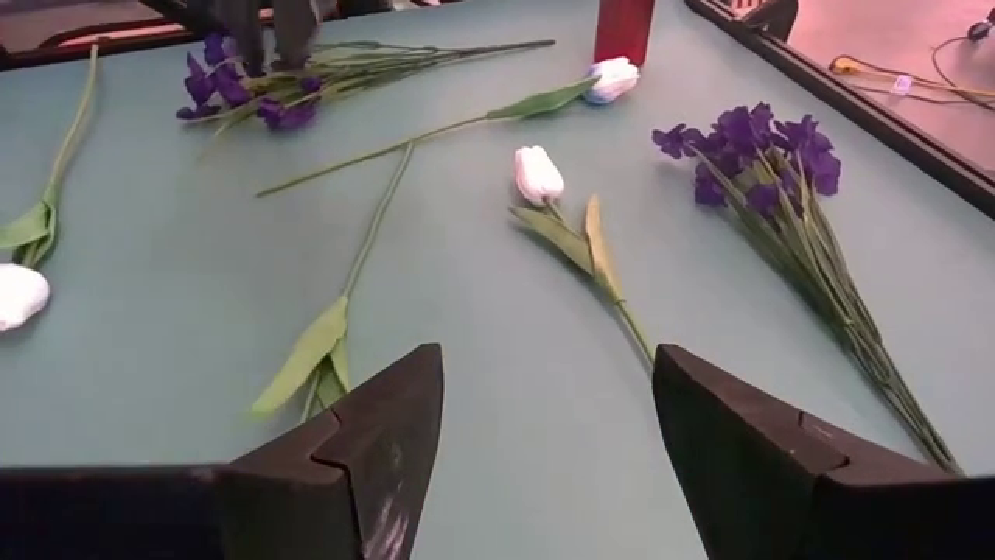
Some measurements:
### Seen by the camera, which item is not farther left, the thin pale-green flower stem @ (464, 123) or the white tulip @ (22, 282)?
the thin pale-green flower stem

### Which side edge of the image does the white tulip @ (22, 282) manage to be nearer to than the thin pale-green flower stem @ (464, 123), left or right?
left

